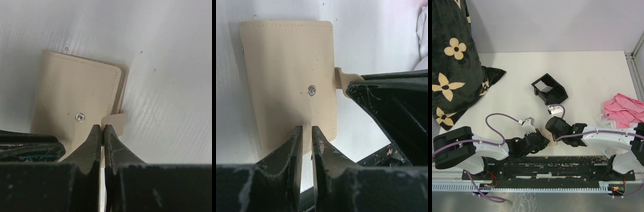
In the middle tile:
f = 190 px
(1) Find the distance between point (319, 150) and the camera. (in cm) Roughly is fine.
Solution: roughly 10 centimetres
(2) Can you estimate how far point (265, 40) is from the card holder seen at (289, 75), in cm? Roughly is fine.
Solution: roughly 3 centimetres
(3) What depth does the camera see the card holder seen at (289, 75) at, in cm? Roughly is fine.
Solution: roughly 13 centimetres
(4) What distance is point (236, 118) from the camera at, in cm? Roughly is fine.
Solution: roughly 13 centimetres
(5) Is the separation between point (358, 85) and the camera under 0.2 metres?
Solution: yes
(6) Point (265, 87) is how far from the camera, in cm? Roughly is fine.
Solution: roughly 12 centimetres
